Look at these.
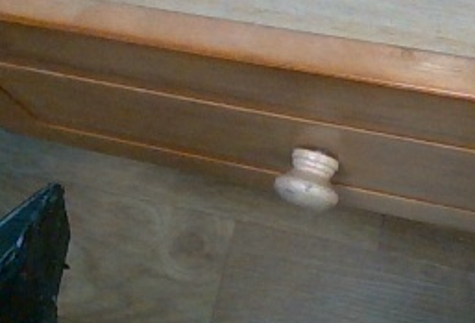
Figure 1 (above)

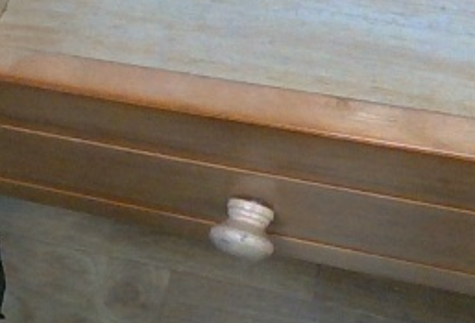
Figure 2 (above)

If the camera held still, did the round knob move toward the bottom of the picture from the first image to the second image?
yes
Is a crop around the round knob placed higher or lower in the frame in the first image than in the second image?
higher
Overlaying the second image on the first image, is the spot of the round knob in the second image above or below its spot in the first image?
below
